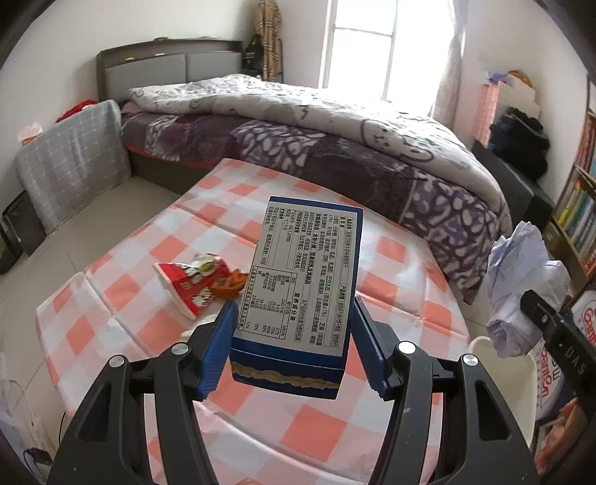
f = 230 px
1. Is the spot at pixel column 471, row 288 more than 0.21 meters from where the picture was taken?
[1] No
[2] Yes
2
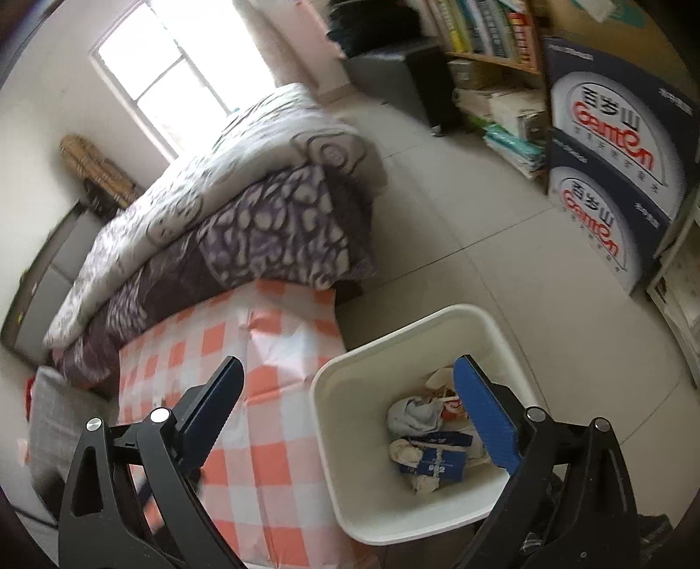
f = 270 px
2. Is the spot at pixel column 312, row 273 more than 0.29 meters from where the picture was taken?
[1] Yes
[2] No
1
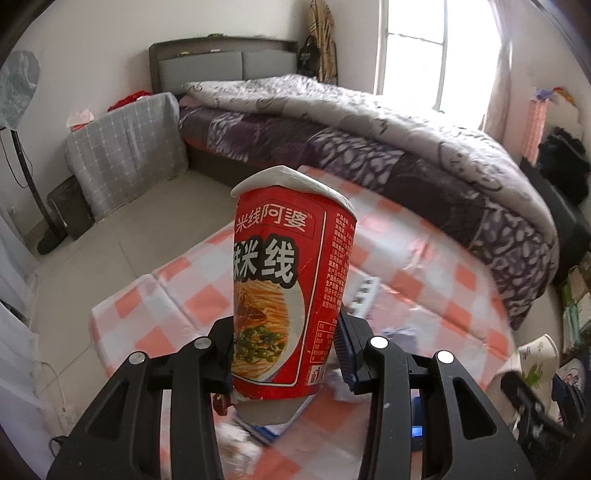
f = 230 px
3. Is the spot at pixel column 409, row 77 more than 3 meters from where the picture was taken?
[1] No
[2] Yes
1
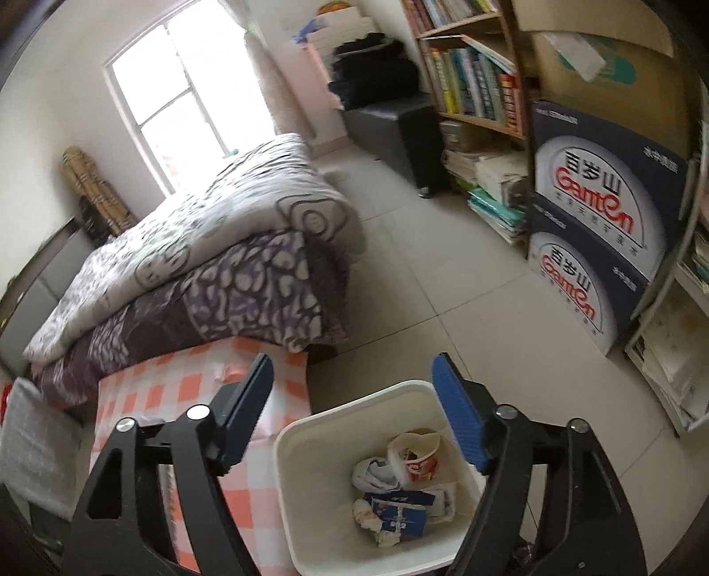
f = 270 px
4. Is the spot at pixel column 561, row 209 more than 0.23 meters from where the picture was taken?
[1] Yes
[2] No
1
